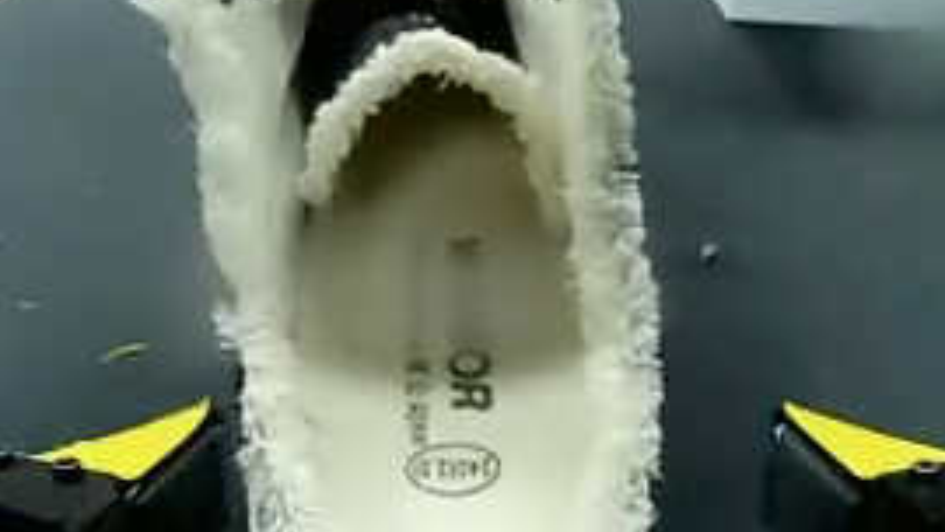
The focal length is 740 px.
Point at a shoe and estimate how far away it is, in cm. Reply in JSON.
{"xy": [397, 47], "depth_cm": 13.7}
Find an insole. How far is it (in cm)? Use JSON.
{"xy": [442, 355], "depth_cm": 14.6}
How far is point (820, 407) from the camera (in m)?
0.168
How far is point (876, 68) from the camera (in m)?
0.306
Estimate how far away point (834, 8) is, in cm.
32.6
